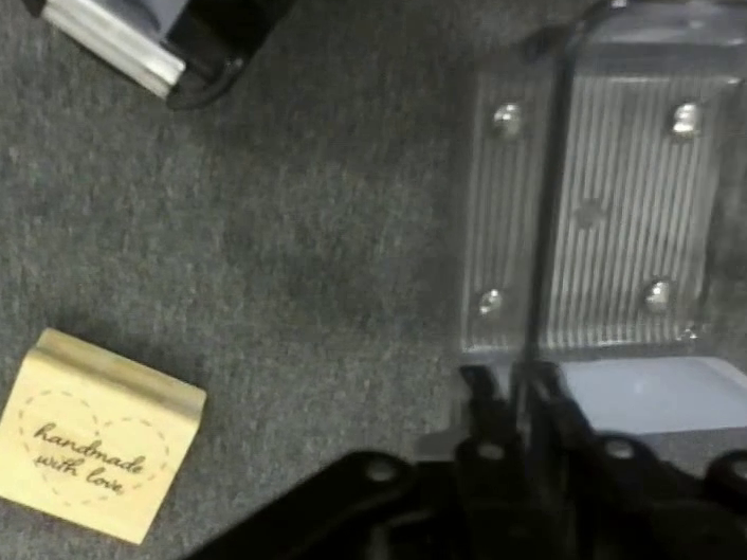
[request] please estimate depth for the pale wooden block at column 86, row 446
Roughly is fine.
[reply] 24 cm
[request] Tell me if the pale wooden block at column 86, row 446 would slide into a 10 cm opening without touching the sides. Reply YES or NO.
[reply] YES
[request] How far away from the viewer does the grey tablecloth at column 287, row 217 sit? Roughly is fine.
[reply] 23 cm
